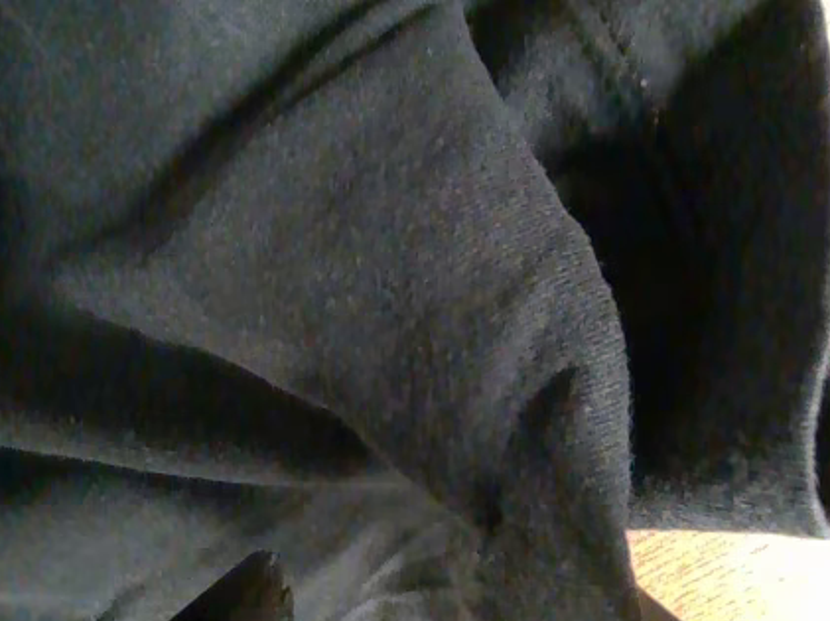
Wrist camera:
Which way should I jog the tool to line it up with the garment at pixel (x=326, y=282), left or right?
Should be left.
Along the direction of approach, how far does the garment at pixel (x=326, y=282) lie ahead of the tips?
2.6 centimeters.
